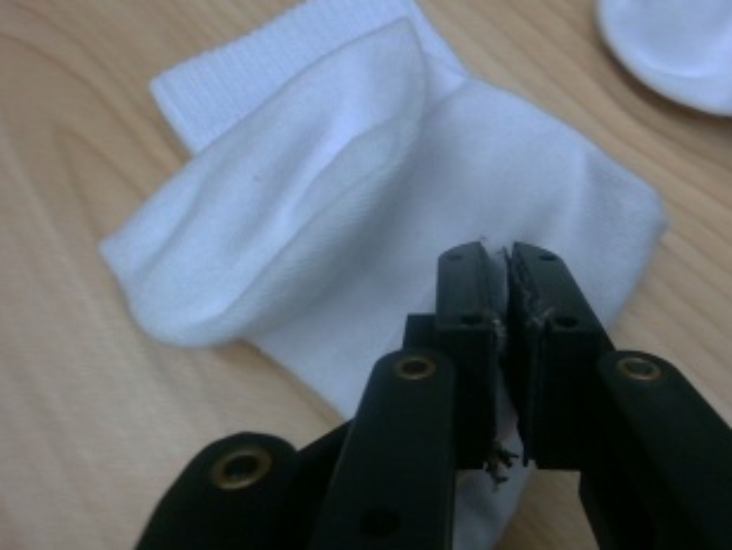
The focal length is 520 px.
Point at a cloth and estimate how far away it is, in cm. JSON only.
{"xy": [373, 162], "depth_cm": 10.1}
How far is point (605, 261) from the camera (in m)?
0.103
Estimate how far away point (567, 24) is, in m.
0.150
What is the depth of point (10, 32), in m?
0.137
